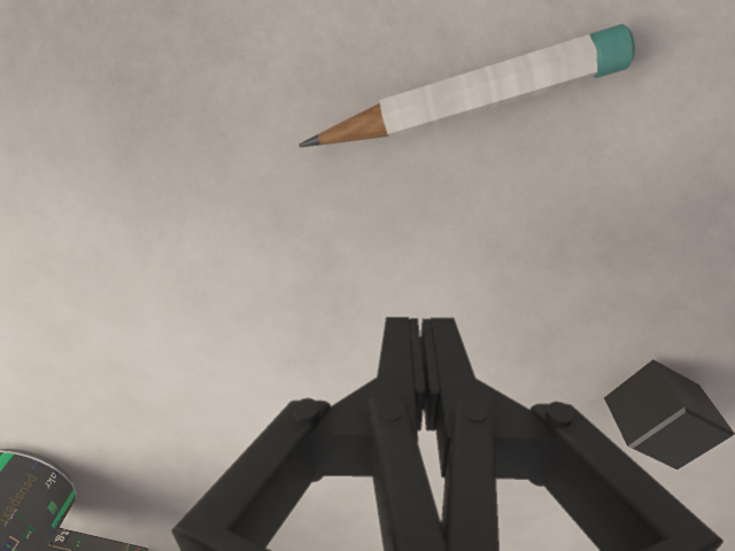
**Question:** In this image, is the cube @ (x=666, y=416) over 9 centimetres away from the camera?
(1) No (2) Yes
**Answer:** 2

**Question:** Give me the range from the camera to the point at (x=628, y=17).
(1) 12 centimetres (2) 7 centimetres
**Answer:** 1

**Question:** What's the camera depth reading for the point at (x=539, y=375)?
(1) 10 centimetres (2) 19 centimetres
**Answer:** 2

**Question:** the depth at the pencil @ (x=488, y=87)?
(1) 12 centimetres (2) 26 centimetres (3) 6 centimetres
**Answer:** 1

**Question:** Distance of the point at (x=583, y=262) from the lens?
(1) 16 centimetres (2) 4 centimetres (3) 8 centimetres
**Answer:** 1

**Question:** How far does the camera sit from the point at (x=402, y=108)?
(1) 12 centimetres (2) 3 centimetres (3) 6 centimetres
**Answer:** 1

